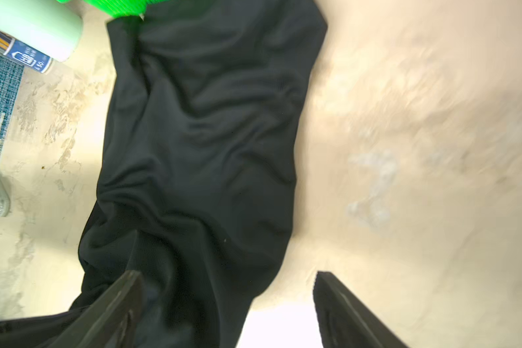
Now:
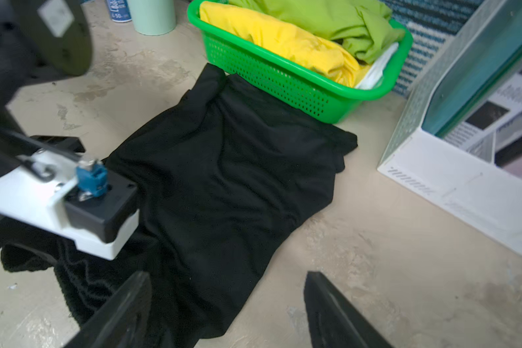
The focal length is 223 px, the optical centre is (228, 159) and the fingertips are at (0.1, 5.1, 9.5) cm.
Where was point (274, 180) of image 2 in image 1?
[246, 71]
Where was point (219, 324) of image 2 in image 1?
[266, 269]
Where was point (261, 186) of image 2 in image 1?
[239, 90]
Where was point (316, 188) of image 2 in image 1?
[296, 28]
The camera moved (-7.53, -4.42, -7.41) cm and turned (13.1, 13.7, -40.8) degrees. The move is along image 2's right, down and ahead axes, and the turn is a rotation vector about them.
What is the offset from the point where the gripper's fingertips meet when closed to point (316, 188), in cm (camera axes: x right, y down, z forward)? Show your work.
In image 1: (296, 28)
Lens distortion: small, but non-square pixels can throw off triangulation
Depth ≈ 31.6 cm
Right of the camera ≈ 12.6 cm
Down from the camera ≈ 3.7 cm
From the fingertips = (right, down, depth) − fingertips = (12.6, 3.7, 31.6) − (0.1, 5.1, 9.5) = (12.5, -1.4, 22.1) cm
Is that point where the fingertips would close? no
